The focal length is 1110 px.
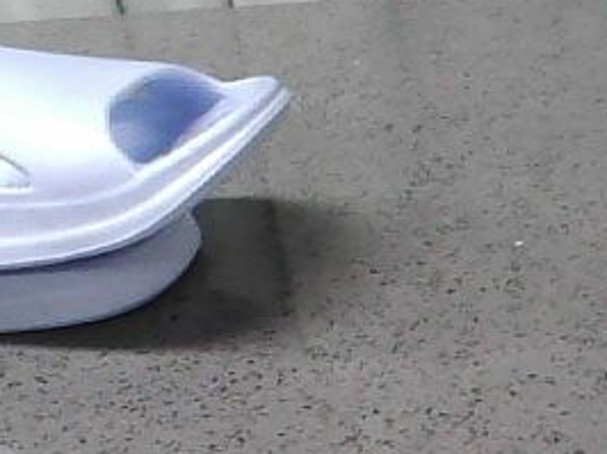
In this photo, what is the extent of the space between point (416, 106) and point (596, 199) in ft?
0.392

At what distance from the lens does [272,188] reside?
0.465 meters

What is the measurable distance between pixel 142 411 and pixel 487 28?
0.304 m

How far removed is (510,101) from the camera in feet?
1.617

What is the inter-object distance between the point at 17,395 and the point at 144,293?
0.056 m

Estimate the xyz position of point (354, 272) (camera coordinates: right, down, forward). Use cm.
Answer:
(1.8, 1.6, 39.9)

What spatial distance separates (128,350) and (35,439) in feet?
0.158

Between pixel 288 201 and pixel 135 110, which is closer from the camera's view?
pixel 135 110

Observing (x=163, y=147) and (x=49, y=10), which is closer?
(x=163, y=147)

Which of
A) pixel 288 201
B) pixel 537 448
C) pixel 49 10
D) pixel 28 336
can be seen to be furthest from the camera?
pixel 49 10

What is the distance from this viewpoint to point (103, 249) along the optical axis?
0.344 meters

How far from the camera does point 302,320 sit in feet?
1.242

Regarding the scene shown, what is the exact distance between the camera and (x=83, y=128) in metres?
0.342

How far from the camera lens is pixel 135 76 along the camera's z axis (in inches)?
14.47

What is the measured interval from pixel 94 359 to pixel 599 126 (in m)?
0.224

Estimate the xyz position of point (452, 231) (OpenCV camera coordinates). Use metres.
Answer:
(0.055, 0.002, 0.411)

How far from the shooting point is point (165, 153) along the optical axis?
1.099 feet

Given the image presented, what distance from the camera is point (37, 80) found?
36.2 cm

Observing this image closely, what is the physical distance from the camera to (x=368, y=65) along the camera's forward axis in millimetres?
556

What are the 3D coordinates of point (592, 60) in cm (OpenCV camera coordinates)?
(13.1, -7.5, 51.4)

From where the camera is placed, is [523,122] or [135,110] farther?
[523,122]

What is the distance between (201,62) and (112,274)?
24.3cm

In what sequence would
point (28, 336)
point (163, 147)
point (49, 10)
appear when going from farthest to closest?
point (49, 10)
point (28, 336)
point (163, 147)
